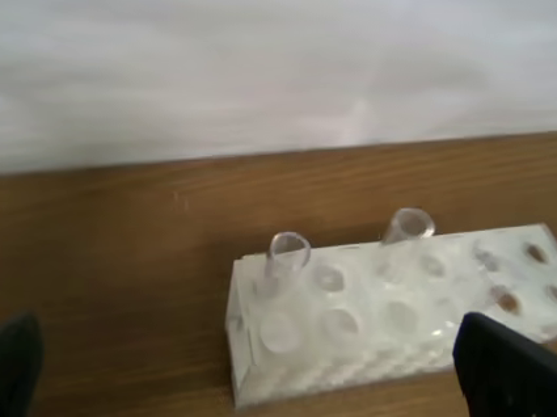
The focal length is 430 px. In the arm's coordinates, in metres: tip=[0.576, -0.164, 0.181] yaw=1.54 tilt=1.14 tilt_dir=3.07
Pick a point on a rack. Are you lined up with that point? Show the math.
Rack: at (410, 315)
Spot straight below the gripper: below the picture
Gap right in the picture ≈ 0.086 m
Gap up in the picture ≈ 0.048 m
Picture right, in the arm's axes = (cos(yaw), sin(yaw)) = (cos(1.54), sin(1.54)) = (0.031, 1.000)
Picture up, in the arm's axes = (-sin(yaw), cos(yaw)) = (-1.000, 0.031)
Move = gap right × picture right + gap up × picture up = 0.086 × (0.031, 1.000) + 0.048 × (-1.000, 0.031) = (-0.045, 0.087) m
Goal = tip + move = (0.576, -0.164) + (-0.045, 0.087) = (0.531, -0.077) m
Length of the move = √((-0.045)² + 0.087²) = 0.098 m
Lined up (within 0.02 m)? 0.098 ≥ 0.02, so no
